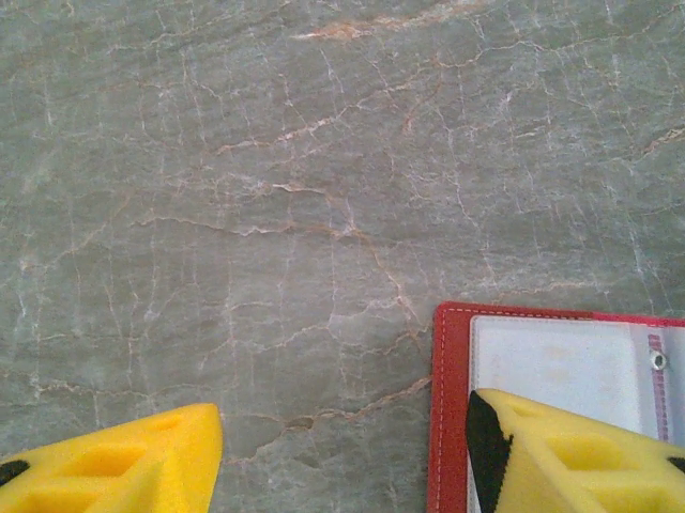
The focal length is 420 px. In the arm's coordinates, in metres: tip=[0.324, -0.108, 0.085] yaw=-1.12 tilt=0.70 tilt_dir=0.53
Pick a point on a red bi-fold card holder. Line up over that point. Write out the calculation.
Red bi-fold card holder: pixel (607, 368)
Where the gripper would land: (357, 391)
Gap right in the picture ≈ 0.095 m
Gap up in the picture ≈ 0.008 m
Picture right, in the arm's axes = (cos(yaw), sin(yaw)) = (cos(-1.12), sin(-1.12)) = (0.436, -0.900)
Picture up, in the arm's axes = (-sin(yaw), cos(yaw)) = (0.900, 0.436)
Move = gap right × picture right + gap up × picture up = 0.095 × (0.436, -0.900) + 0.008 × (0.900, 0.436) = (0.049, -0.082) m
Target = tip + move = (0.324, -0.108) + (0.049, -0.082) = (0.373, -0.190) m
Length of the move = √(0.049² + (-0.082)²) = 0.096 m
Lined up already (within 0.02 m)? 0.096 ≥ 0.02, so no
